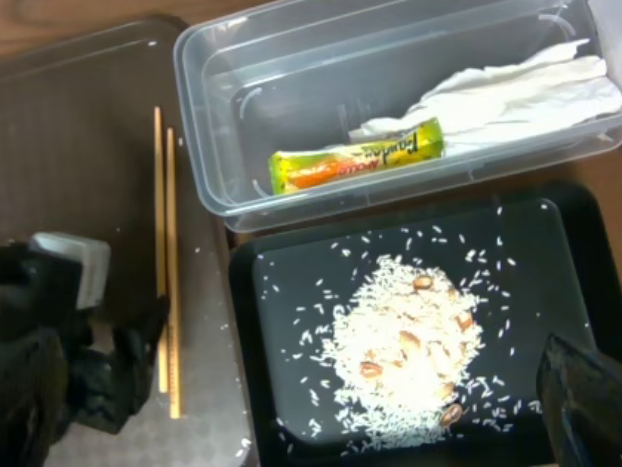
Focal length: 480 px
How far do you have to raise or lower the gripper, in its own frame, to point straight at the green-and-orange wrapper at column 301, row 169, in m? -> 0.063 m down
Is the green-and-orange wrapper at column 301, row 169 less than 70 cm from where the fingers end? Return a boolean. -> true
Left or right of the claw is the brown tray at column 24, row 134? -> left
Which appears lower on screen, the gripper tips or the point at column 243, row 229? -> the gripper tips
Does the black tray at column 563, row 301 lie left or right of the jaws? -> right
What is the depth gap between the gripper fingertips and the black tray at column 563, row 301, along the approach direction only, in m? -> 0.224 m
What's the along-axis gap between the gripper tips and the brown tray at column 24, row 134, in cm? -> 35.1 cm
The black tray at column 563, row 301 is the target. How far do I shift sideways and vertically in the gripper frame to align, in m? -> 0.200 m right, 0.149 m down
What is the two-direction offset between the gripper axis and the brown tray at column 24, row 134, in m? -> 0.251 m left, 0.058 m down
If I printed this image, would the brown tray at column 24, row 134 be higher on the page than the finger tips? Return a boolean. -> true
